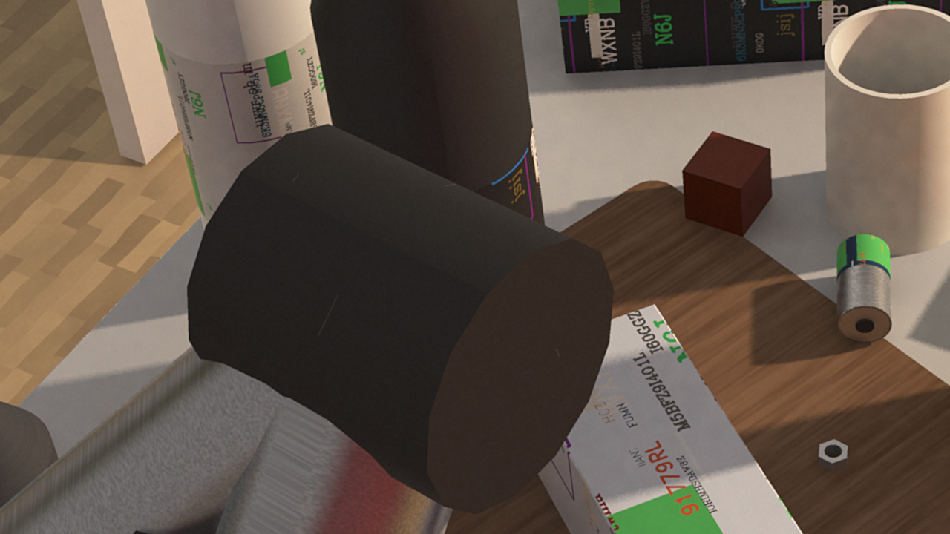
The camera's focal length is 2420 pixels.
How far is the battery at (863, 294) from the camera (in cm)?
123.2
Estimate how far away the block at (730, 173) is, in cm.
123.6
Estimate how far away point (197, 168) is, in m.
1.20
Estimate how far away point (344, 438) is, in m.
0.80
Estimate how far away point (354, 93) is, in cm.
102.1
